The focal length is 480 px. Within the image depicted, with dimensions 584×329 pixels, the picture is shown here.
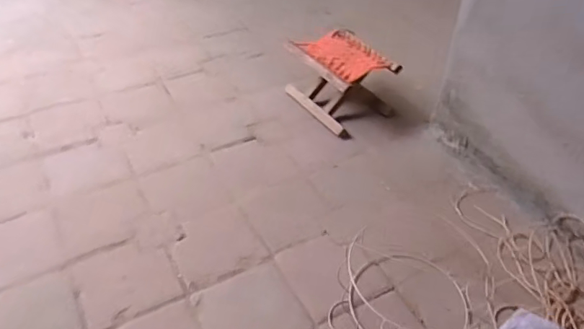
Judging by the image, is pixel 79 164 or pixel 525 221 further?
pixel 79 164

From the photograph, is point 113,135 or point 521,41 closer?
point 521,41

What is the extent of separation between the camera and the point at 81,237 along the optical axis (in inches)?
45.29

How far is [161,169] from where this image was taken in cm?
134.9

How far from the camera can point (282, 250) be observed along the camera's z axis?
3.681 ft

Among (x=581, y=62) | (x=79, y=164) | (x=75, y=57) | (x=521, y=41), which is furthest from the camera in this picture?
(x=75, y=57)

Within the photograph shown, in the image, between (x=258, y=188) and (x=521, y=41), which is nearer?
(x=521, y=41)

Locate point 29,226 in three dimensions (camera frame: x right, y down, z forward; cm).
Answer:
(-62.6, 15.0, 118.0)

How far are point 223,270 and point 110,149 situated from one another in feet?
1.82

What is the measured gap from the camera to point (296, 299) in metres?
1.02

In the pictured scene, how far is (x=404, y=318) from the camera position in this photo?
3.234 ft

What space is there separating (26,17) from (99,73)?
2.009ft

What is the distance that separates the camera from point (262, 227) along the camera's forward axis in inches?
46.35

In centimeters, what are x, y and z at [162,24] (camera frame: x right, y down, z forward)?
(-51.8, -56.0, 198.4)

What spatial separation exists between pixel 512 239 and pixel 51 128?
1319mm

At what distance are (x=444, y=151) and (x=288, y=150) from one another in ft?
1.54

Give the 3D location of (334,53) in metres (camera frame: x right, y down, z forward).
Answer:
(0.134, -0.340, 1.494)

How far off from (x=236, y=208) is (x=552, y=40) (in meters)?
0.82

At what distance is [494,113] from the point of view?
1.21 metres

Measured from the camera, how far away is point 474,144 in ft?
4.36

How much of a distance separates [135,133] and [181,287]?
58.9 centimetres

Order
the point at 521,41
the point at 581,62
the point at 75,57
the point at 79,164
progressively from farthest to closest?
1. the point at 75,57
2. the point at 79,164
3. the point at 521,41
4. the point at 581,62

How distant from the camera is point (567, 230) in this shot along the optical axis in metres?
1.15
